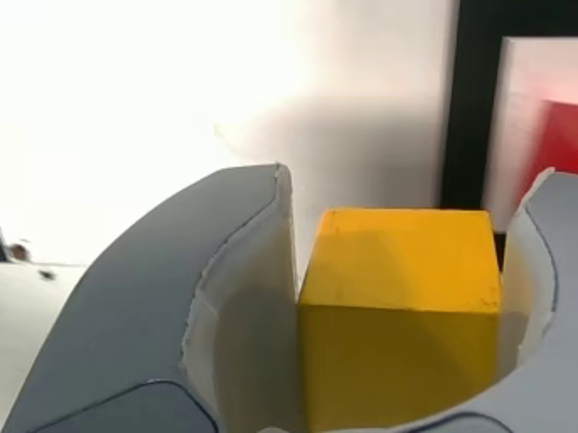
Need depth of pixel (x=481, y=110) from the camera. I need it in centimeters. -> About 21.6 cm
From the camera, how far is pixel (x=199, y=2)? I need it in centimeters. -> About 20.8 cm
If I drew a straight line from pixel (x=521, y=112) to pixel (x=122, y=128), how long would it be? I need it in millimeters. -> About 136 mm
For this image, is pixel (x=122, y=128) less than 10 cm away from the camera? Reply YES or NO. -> NO
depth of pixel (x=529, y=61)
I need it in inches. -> About 8.1 in
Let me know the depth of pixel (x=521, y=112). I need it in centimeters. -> About 21.5 cm
